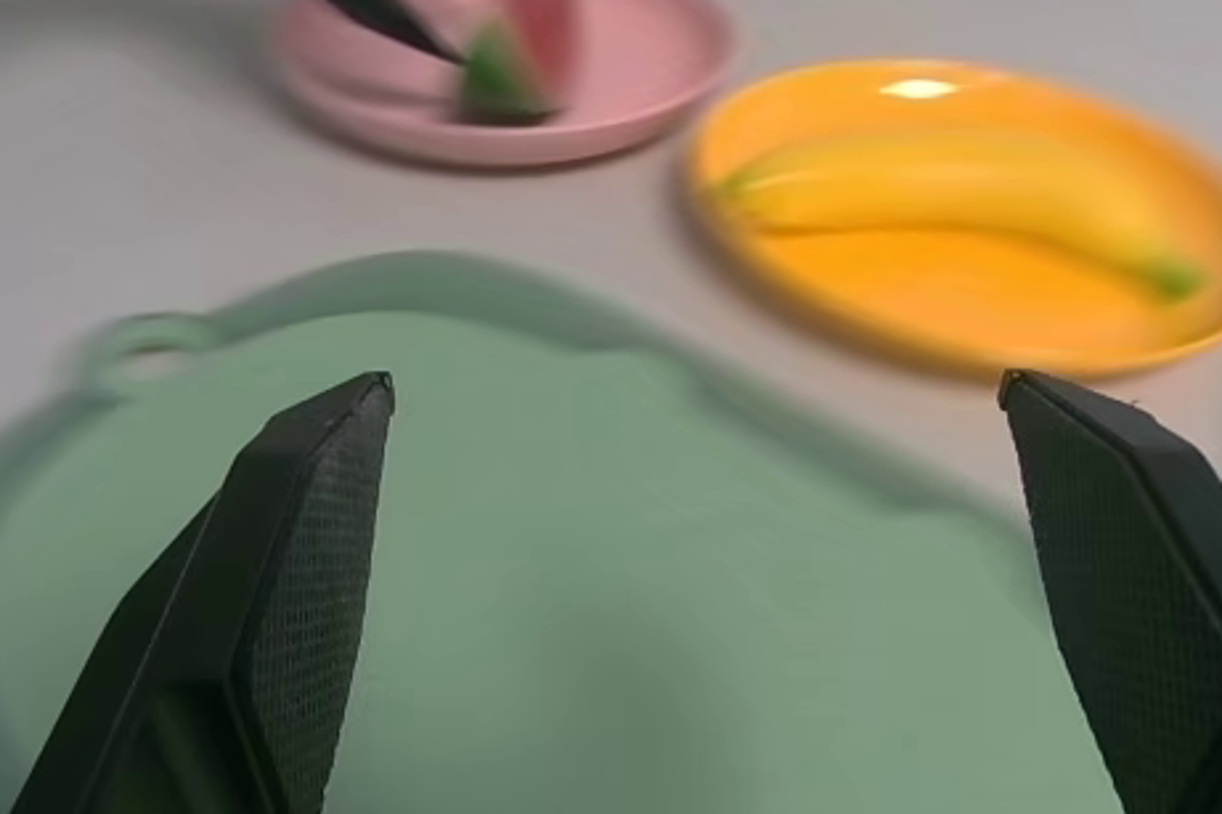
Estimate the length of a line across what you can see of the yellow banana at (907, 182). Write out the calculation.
True size ≈ 12.8 cm
Edge pixels: (762, 158), (1165, 227)
Size in the image = √((1165 - 762)² + (227 - 158)²) = 409 px
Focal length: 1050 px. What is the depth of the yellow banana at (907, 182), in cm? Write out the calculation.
Depth = focal length × true size / size in the image = 1050 × 12.8 / 409 = 32.9 cm
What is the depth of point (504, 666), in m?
0.214
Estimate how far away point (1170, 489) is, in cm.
9.4
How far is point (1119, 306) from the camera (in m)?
0.319
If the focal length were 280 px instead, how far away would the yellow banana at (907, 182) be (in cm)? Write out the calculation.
Depth = focal length × true size / size in the image = 280 × 12.8 / 409 = 8.8 cm
